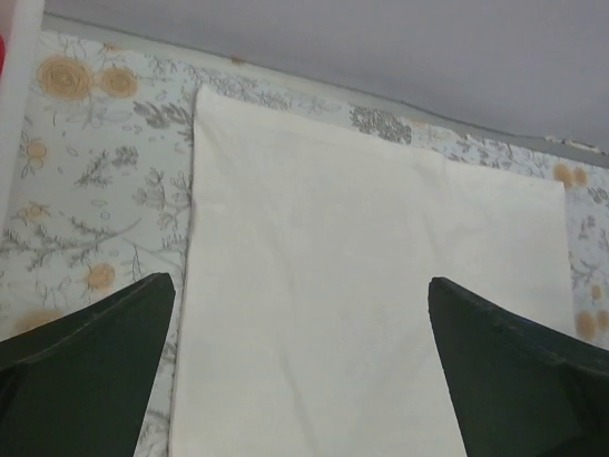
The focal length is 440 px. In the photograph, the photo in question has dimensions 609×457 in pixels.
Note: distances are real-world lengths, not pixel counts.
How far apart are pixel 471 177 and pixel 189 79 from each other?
340 millimetres

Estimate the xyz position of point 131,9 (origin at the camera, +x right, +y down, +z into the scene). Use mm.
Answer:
(-147, -186, 370)

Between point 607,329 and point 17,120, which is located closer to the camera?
point 17,120

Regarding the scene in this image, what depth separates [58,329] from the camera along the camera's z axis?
0.093 meters

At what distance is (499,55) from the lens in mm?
441

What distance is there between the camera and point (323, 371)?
0.394 metres

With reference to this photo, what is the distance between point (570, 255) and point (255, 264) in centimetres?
44.2

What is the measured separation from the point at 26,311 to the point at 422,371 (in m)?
0.355

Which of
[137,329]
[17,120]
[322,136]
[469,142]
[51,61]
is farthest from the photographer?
[469,142]

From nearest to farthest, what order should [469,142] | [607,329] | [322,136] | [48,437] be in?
[48,437] → [322,136] → [469,142] → [607,329]

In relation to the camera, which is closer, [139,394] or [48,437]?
[48,437]

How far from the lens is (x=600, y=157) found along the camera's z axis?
2.202 ft

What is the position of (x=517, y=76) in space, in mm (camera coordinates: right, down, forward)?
(234, -167, 478)

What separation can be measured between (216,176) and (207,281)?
0.305 ft

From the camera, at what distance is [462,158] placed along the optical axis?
52.6cm

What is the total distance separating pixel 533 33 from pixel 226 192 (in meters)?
0.324

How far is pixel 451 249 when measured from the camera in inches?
19.27

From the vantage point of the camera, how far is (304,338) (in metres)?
0.393

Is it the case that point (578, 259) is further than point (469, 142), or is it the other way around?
point (578, 259)

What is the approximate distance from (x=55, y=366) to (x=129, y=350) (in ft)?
0.112

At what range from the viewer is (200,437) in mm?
339

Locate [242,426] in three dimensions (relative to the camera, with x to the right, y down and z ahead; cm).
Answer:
(-5.1, 16.2, 35.4)

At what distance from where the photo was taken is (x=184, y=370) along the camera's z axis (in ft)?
1.128
